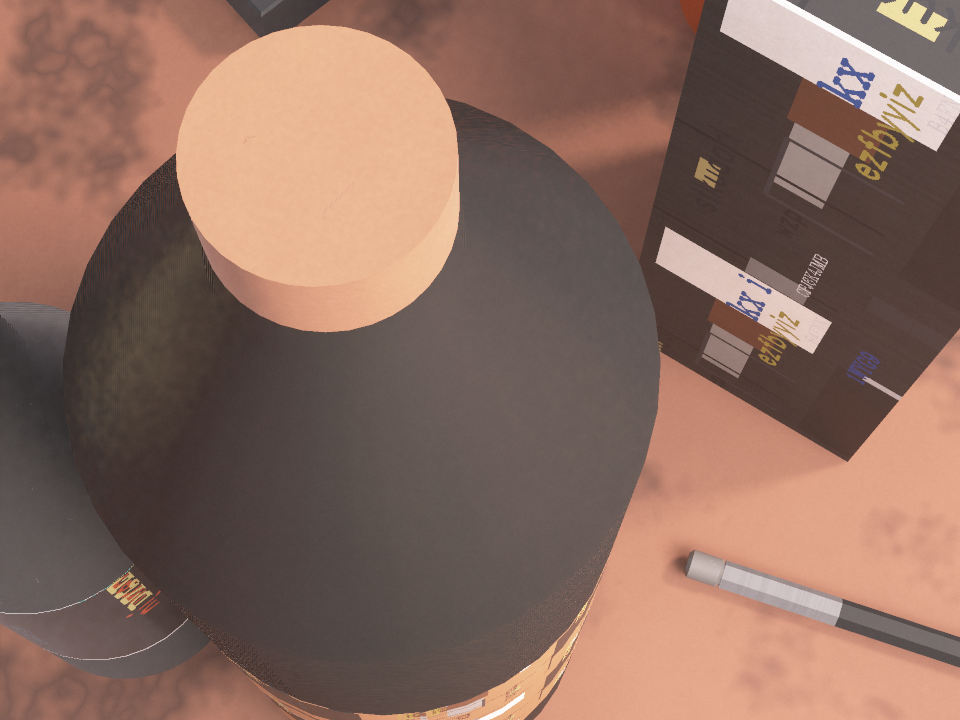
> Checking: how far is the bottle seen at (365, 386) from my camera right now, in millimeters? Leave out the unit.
219
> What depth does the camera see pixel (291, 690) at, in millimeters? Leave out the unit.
318
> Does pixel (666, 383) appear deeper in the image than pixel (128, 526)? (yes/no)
Yes
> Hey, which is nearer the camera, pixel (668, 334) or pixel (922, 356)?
pixel (922, 356)
